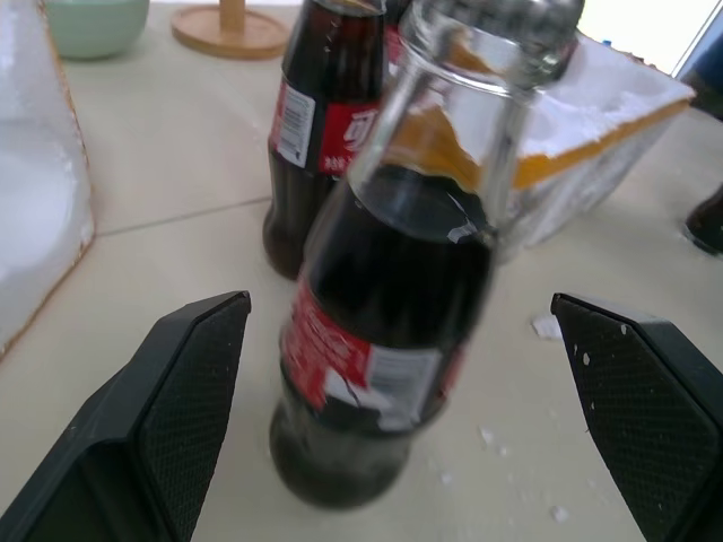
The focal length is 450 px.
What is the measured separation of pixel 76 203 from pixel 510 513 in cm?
25.5

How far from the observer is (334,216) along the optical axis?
0.113 metres

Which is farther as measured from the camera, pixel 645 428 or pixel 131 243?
pixel 131 243

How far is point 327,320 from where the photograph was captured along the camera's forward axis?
11.8 cm

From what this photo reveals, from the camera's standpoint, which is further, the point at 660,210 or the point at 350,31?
the point at 660,210

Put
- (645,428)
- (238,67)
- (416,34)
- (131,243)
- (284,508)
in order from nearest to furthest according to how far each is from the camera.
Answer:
(645,428), (416,34), (284,508), (131,243), (238,67)

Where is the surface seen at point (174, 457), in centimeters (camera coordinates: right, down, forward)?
(-2.7, 2.7, 6.4)

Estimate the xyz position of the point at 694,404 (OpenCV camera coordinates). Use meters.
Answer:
(0.047, 0.019, 0.062)

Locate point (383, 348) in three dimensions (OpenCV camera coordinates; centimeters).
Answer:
(0.6, 1.9, 11.4)

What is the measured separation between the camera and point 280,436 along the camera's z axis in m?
0.174

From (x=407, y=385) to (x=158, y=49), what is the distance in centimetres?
46.3

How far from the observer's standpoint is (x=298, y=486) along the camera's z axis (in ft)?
0.557

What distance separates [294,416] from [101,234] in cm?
17.9

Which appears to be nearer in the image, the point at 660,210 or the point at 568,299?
the point at 568,299

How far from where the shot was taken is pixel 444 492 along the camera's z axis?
186mm

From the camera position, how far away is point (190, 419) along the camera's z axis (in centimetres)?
7.0

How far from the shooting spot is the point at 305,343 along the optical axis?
126mm

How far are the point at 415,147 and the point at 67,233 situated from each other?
0.675ft

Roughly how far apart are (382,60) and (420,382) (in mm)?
140

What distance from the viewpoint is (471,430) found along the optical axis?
8.19 inches

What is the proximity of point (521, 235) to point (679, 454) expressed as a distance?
23.8cm

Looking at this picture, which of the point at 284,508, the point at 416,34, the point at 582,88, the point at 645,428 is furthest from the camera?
the point at 582,88

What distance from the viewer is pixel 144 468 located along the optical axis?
0.058 meters
